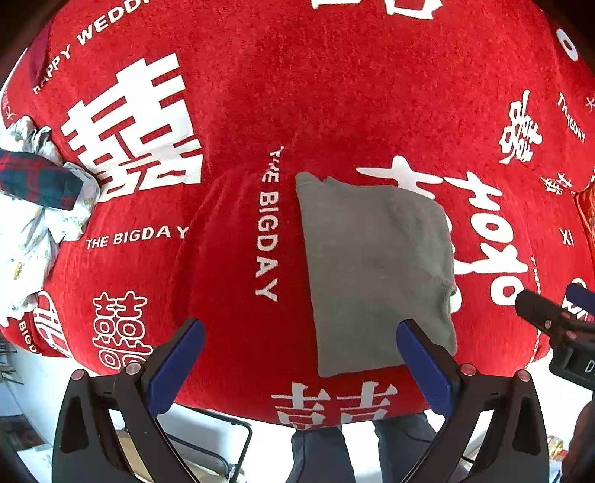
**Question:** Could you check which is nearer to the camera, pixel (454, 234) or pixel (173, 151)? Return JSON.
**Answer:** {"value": "pixel (454, 234)"}

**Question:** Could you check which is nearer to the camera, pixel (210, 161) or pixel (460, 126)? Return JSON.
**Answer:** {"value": "pixel (460, 126)"}

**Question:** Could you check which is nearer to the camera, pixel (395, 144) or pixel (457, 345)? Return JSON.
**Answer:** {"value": "pixel (457, 345)"}

